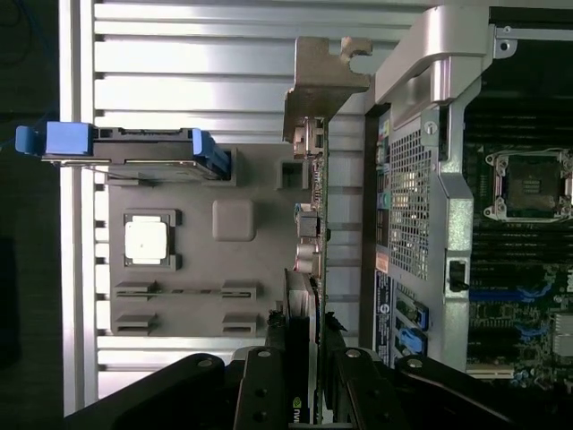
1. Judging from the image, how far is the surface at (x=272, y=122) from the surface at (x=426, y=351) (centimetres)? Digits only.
26.6
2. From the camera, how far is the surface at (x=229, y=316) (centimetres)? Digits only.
37.6
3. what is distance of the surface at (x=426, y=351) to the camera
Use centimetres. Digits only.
24.6
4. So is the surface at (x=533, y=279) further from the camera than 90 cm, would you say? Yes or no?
no
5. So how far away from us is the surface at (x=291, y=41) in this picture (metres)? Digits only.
0.379
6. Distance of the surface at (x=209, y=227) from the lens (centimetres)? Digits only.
38.0
